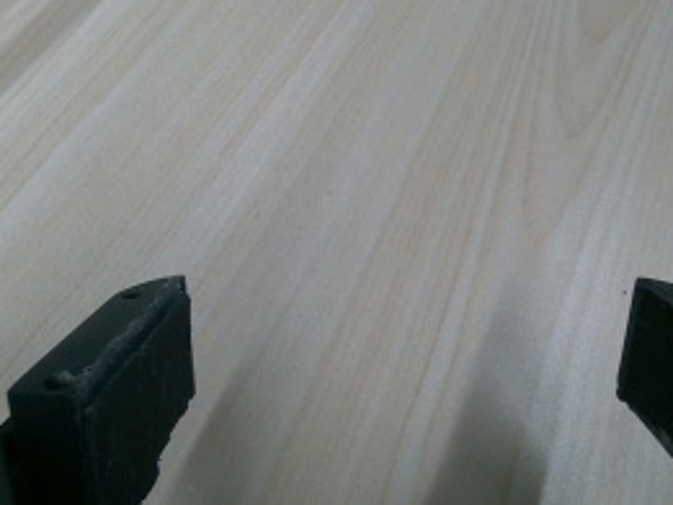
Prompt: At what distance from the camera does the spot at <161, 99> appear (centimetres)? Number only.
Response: 15.3

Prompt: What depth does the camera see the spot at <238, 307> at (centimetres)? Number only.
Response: 12.6

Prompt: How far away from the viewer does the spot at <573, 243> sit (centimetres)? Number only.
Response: 14.3

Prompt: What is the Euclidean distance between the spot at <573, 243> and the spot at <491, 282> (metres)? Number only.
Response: 0.027

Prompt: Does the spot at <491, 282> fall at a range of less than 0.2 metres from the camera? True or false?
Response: True.

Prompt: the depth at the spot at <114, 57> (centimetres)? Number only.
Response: 15.8

